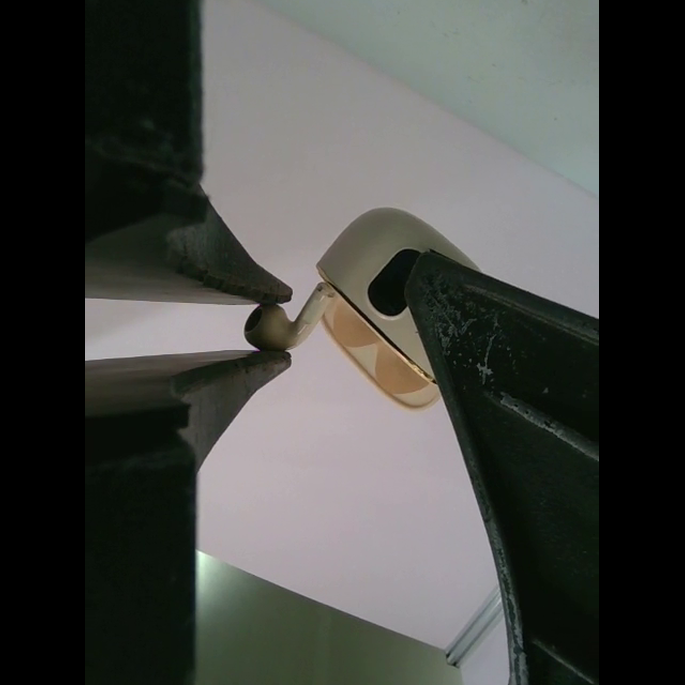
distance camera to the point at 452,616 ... 0.927 metres
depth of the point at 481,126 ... 0.673 metres
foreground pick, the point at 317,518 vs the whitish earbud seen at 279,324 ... The whitish earbud seen at 279,324
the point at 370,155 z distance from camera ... 0.695 metres
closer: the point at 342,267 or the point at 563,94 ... The point at 342,267
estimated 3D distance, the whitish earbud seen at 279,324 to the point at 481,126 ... 0.662 metres
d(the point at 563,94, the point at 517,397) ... 0.428 metres
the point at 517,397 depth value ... 0.104 metres
